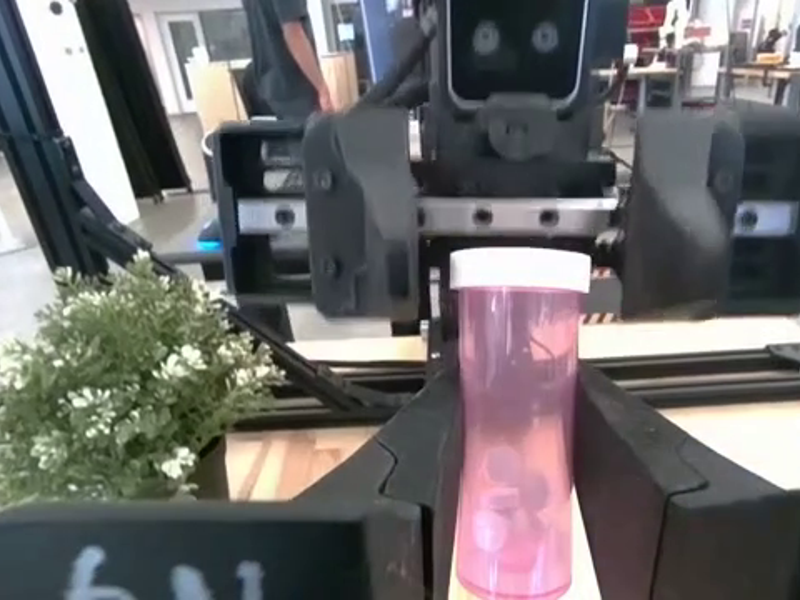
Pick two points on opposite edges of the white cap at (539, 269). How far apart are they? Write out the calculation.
Actual size ≈ 2.5 cm
Opposite edges: (450, 267), (590, 271)
Size in the image = sqrt((590 - 450)^2 + (271 - 267)^2) = 140 px
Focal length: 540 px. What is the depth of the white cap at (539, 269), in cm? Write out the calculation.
Distance = focal length * actual size / size in the image = 540 * 2.5 / 140 = 9.6 cm
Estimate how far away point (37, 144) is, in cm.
42.6
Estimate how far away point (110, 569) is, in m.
0.036
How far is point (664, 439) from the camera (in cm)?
7.3
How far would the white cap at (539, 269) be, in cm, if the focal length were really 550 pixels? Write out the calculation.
Distance = focal length * actual size / size in the image = 550 * 2.5 / 140 = 9.8 cm
